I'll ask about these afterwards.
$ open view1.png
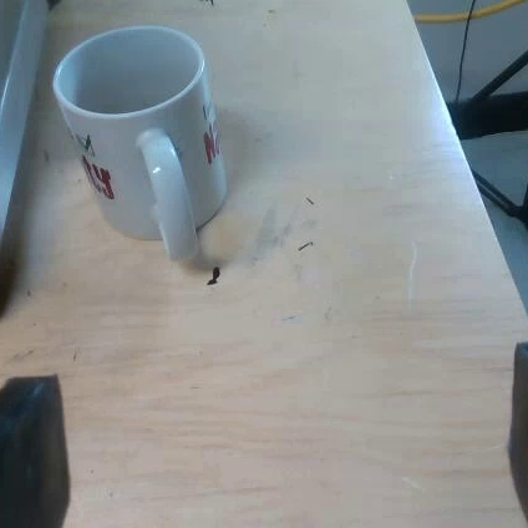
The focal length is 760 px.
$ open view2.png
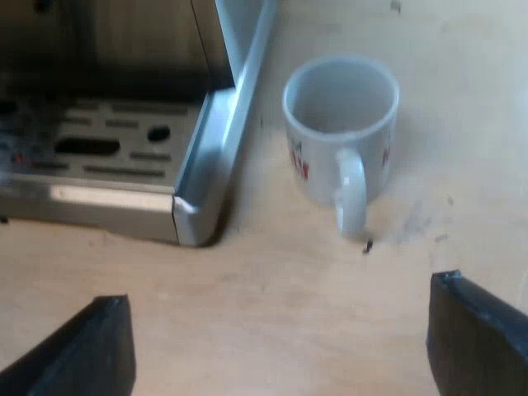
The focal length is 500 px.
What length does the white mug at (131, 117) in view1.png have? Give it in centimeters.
12.2 centimeters
